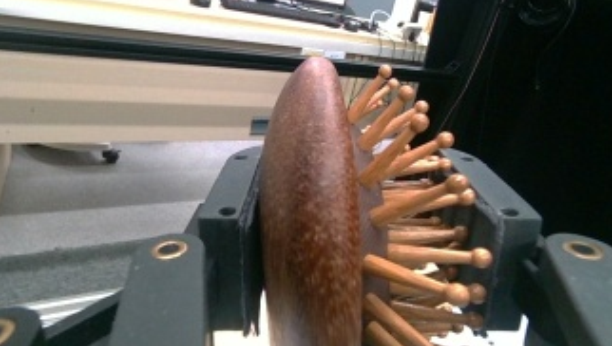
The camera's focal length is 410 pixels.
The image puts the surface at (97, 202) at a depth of 1486 mm.
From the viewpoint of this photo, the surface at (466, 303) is 81 mm away.
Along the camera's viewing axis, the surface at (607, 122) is 1130 mm out.
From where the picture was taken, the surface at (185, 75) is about 1248 mm away.
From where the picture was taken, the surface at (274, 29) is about 1266 mm away.
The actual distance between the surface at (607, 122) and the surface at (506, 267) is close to 1328 mm.
